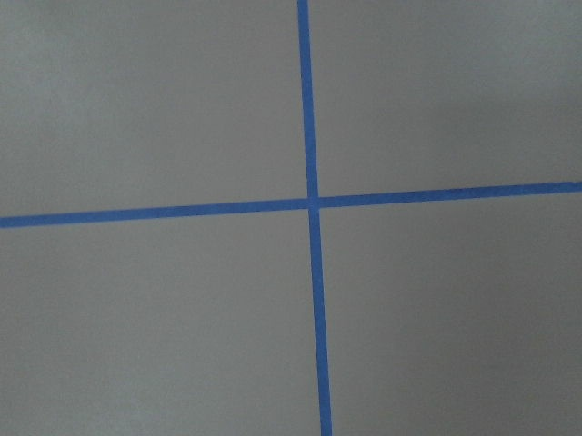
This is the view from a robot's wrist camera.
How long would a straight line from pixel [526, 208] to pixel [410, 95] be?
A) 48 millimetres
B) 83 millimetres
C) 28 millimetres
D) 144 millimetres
D)
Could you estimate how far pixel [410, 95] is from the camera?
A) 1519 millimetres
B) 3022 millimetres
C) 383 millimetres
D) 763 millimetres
C)
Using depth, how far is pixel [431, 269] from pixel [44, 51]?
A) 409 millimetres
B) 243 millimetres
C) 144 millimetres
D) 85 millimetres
A)
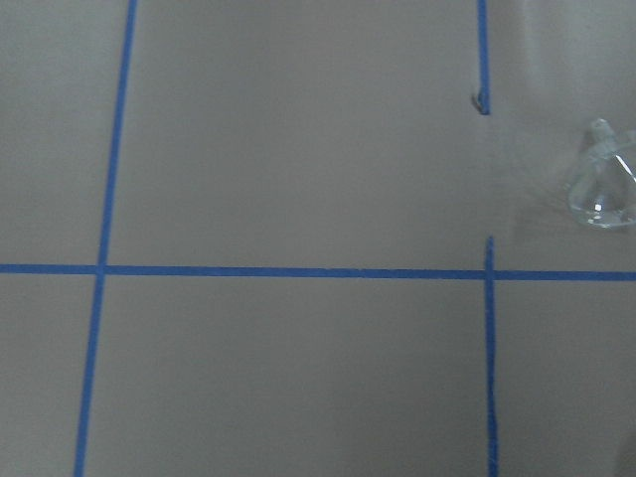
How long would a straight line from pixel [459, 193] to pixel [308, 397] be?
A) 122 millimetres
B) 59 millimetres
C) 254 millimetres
C)
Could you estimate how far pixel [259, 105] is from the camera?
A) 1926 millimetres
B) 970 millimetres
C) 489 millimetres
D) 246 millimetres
C)
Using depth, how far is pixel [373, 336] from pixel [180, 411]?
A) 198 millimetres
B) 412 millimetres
A)
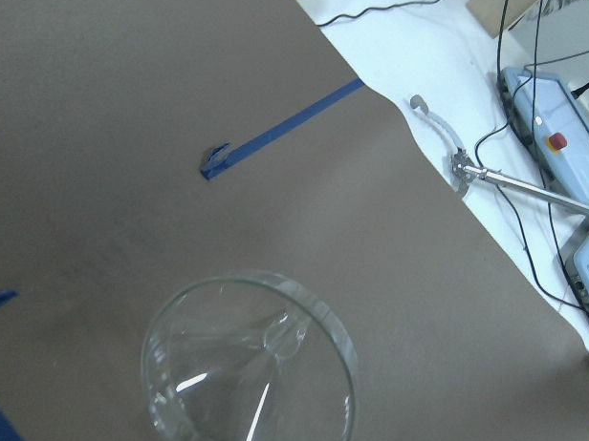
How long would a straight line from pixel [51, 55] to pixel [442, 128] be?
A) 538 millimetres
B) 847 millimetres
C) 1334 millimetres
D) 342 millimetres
A)
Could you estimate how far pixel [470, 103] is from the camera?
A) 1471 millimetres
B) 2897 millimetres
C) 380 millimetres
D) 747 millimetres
D)
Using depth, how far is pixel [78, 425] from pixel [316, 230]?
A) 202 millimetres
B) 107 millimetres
A)
